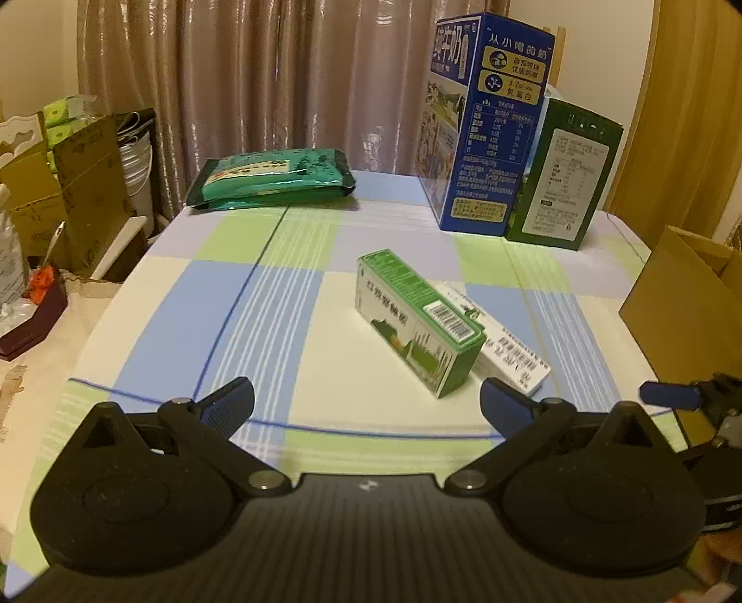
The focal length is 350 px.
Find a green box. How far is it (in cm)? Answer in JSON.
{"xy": [436, 340], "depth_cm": 22.6}
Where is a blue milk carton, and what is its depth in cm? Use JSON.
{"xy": [490, 63], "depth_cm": 29.3}
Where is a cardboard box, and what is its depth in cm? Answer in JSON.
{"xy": [88, 195], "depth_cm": 73.2}
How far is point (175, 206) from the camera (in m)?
1.34
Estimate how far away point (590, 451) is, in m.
0.06
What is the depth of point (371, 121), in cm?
122.8
